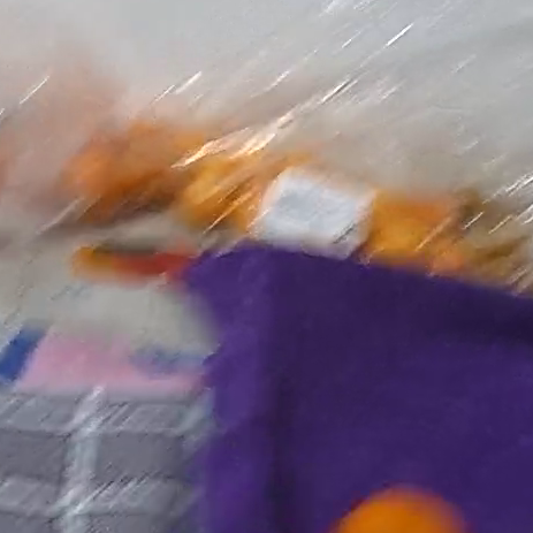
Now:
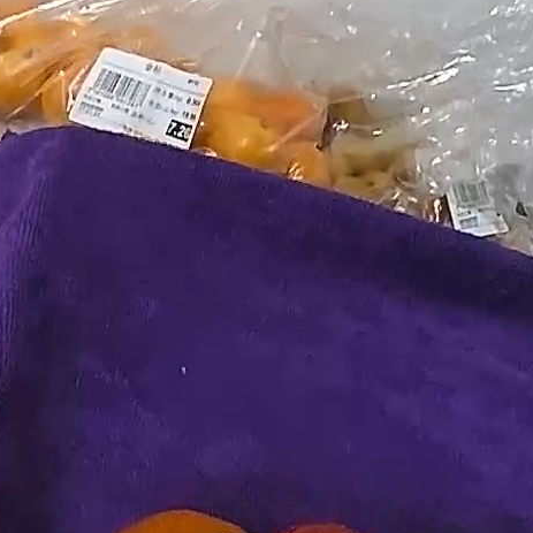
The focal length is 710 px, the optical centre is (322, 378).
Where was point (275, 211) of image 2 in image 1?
[427, 297]
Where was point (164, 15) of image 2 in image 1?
[320, 142]
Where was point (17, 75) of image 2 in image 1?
[210, 198]
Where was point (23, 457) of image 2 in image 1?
[276, 472]
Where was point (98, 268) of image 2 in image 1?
[305, 347]
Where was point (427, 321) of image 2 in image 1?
out of view
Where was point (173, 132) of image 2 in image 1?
[341, 239]
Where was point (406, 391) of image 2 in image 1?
out of view
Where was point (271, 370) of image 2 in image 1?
[434, 415]
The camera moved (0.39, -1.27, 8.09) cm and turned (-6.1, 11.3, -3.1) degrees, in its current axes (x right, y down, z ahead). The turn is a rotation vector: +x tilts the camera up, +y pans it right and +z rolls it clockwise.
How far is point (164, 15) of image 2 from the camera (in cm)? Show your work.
Match in image 1: (320, 142)
Lens distortion: too large to triangulate
Depth by eye ≈ 27.1 cm
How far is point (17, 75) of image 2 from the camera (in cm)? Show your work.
Match in image 1: (210, 198)
Lens distortion: too large to triangulate
Depth by eye ≈ 26.5 cm
